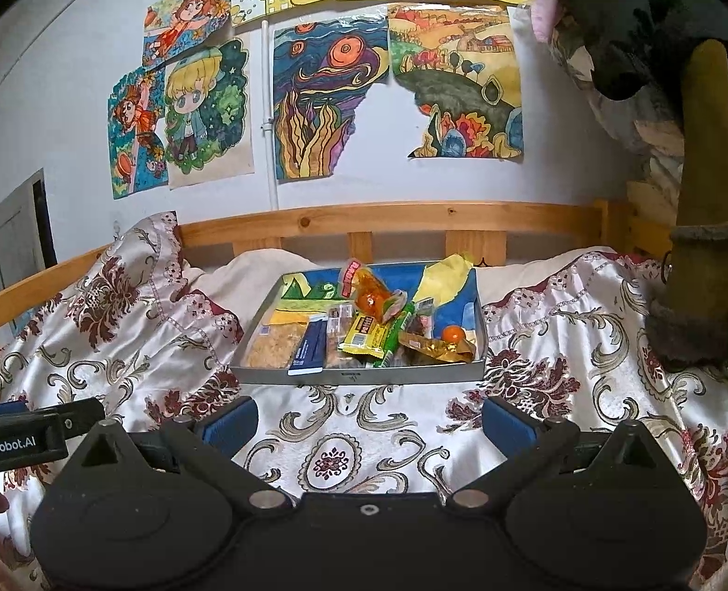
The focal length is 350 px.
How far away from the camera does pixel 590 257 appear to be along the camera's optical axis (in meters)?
0.44

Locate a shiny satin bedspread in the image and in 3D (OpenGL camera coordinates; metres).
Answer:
(552, 330), at (0.247, -0.043, -0.407)

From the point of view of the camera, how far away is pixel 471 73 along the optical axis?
56.0cm

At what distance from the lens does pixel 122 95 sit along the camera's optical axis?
2.250 ft

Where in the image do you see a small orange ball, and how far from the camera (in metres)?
(453,333), 0.440 metres

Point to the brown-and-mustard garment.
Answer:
(700,256)

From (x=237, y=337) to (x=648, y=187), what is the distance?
0.78m

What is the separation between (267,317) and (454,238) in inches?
14.26

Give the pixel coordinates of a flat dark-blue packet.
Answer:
[311, 351]

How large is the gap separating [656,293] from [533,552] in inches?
16.51

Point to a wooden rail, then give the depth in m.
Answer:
(412, 217), 0.622 m

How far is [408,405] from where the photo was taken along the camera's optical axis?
0.38m

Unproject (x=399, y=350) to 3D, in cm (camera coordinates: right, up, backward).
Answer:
(4.6, -7.1, -45.0)

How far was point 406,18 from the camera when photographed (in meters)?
0.54

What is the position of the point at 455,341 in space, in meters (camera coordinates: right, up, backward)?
(0.117, -0.058, -0.431)

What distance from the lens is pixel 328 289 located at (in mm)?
619

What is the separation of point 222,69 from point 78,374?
69.6 cm

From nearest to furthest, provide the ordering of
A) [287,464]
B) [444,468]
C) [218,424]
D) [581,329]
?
[218,424], [444,468], [287,464], [581,329]

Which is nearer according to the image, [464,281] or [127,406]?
[127,406]

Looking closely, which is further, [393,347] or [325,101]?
[325,101]

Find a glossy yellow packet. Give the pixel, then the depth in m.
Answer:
[366, 339], 0.438 m

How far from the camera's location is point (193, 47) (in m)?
0.62

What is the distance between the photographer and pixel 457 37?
21.31 inches
